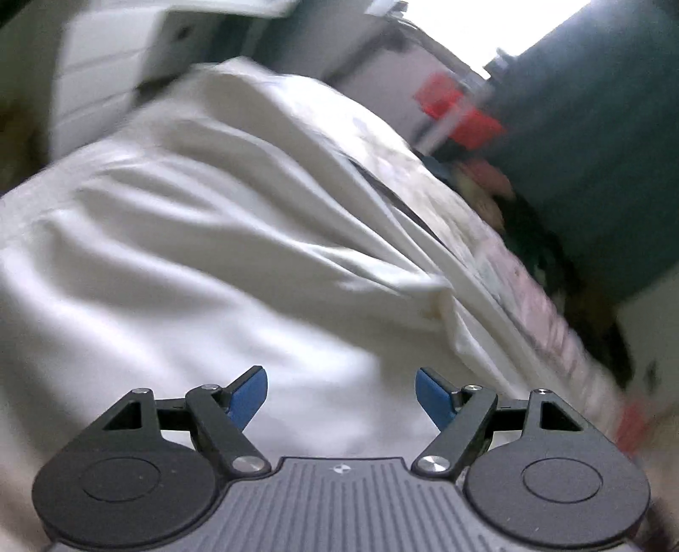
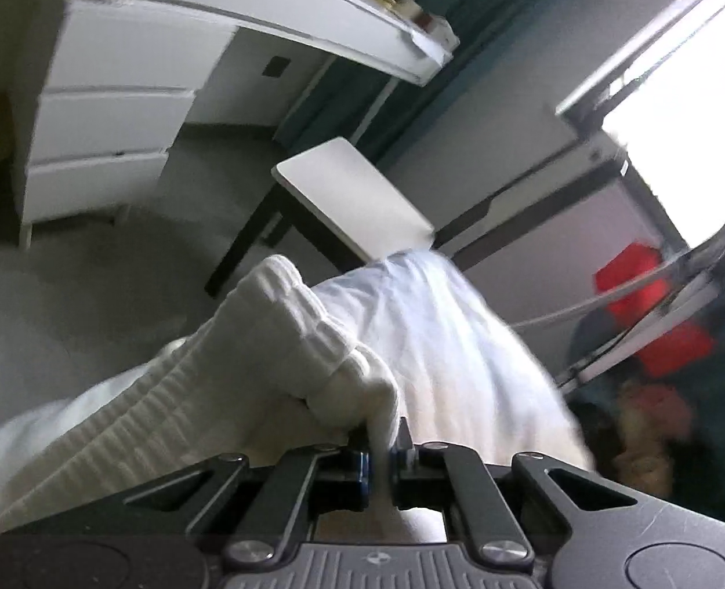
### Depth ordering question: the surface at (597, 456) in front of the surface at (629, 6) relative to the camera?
yes

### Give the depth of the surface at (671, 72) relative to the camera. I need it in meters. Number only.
1.14

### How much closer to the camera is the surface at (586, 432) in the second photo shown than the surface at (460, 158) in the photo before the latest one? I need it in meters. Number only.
0.42

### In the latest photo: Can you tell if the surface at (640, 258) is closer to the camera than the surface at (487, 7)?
yes

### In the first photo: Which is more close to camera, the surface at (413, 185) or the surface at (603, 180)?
surface at (413, 185)

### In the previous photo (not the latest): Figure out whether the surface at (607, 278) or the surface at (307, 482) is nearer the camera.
surface at (307, 482)

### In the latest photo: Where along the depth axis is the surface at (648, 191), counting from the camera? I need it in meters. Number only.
1.25

